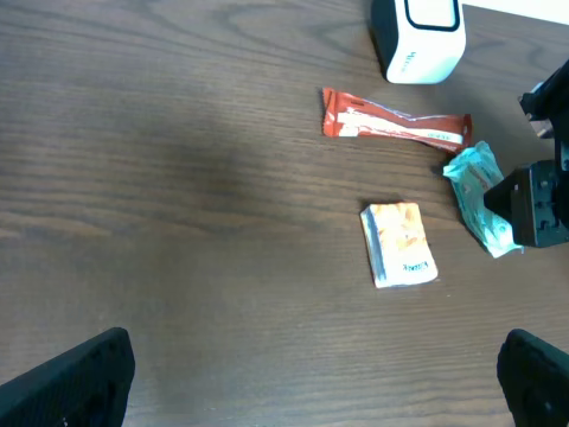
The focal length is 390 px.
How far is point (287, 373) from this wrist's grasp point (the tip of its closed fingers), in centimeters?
22.8

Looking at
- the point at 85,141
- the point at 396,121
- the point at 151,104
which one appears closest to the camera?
the point at 85,141

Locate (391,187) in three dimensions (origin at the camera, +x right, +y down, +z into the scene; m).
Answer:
(0.111, -0.026, 0.390)

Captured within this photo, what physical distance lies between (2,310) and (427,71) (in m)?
0.45

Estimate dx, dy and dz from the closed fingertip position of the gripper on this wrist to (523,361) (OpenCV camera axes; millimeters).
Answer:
(46, -1, -14)

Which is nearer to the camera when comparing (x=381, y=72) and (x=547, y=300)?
(x=547, y=300)

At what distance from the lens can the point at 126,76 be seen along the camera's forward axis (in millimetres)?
372

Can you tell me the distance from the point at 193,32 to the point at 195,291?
270mm

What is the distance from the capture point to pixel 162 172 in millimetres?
344

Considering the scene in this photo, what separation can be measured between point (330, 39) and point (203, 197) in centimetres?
25.1

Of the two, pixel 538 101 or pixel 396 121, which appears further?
pixel 396 121

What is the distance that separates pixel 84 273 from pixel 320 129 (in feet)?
0.81

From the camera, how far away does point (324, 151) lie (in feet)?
1.27

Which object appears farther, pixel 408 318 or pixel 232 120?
pixel 232 120

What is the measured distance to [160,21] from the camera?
1.329 ft

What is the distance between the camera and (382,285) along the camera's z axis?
1.124ft

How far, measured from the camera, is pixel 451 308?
0.35 metres

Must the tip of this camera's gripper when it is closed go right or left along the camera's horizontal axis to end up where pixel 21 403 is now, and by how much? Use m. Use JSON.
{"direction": "left", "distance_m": 0.049}

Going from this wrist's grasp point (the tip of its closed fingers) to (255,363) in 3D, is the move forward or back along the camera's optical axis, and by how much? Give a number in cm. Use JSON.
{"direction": "forward", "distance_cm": 20.7}

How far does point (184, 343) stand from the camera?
0.974 feet

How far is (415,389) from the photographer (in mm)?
318

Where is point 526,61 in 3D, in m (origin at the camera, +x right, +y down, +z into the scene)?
(0.346, -0.218, 0.518)

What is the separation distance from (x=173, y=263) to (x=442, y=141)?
0.30 meters

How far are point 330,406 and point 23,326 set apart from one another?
0.754 feet

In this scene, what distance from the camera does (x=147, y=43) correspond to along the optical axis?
1.285 ft

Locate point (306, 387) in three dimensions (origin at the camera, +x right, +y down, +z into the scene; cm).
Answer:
(1.8, 13.7, 30.2)

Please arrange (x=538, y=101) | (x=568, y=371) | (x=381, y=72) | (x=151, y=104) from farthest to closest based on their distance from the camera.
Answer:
(x=381, y=72)
(x=151, y=104)
(x=538, y=101)
(x=568, y=371)
